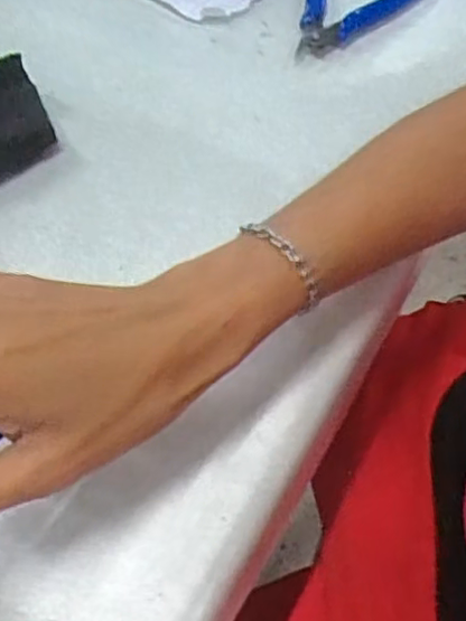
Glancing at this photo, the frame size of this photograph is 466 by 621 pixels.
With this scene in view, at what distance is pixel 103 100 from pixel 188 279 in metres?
0.193

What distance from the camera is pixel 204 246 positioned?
38.4 cm

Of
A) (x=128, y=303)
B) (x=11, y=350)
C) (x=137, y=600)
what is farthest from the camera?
(x=137, y=600)

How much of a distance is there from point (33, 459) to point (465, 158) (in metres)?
0.223

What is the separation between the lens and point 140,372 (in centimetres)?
25.9

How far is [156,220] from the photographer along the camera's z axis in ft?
1.275

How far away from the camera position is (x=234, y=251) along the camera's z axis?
295 mm

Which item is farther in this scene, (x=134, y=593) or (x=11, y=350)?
(x=134, y=593)

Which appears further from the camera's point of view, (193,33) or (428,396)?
(428,396)

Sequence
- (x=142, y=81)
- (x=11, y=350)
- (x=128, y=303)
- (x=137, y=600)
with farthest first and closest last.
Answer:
(x=142, y=81) > (x=137, y=600) > (x=128, y=303) > (x=11, y=350)

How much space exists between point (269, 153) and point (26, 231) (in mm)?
144

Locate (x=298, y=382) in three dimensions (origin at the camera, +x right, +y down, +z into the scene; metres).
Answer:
(0.032, 0.035, 0.344)

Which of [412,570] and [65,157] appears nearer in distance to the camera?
[65,157]

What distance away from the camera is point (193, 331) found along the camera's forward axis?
0.876 ft

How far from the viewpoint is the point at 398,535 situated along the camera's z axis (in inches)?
19.06

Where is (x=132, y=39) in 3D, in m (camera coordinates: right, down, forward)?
(-0.065, -0.175, 0.444)

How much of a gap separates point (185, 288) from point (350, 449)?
0.289 meters

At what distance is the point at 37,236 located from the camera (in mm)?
386

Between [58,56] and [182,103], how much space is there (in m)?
0.089

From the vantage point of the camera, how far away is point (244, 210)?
388mm

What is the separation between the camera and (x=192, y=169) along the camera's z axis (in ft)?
1.321

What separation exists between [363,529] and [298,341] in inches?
8.54

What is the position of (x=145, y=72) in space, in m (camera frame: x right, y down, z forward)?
(-0.055, -0.150, 0.432)
